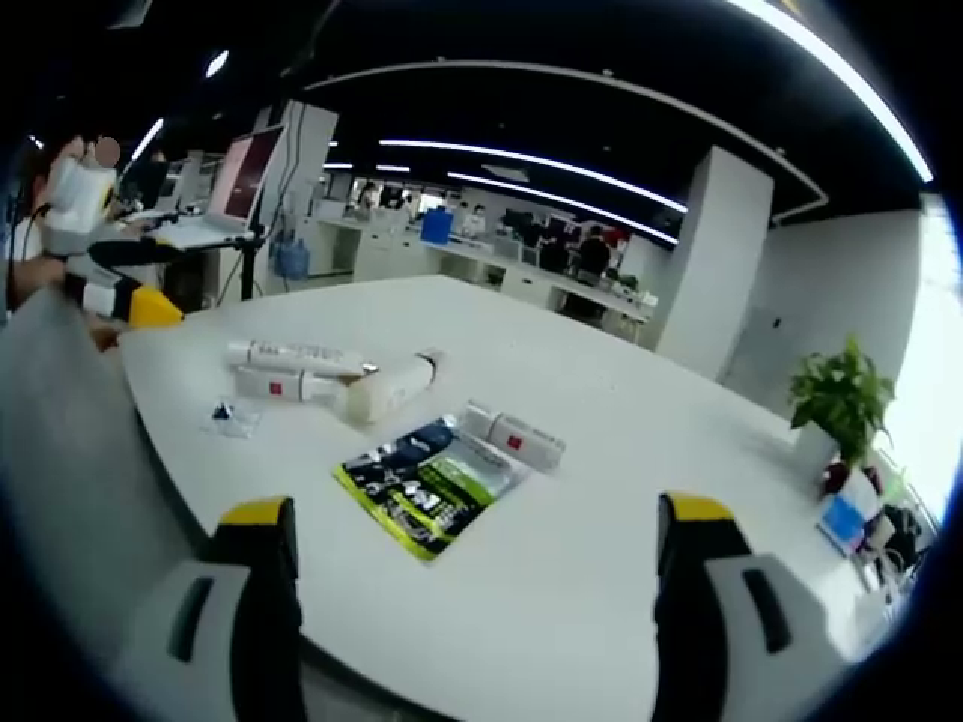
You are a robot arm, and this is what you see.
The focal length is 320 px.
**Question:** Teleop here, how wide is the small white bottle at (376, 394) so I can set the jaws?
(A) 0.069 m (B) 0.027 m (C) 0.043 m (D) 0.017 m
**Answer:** C

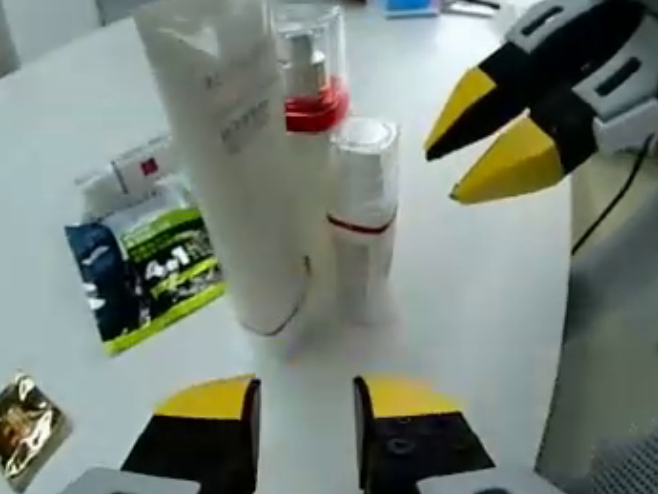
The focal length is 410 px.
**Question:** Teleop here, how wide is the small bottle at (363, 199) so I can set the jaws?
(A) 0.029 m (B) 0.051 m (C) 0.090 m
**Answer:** A

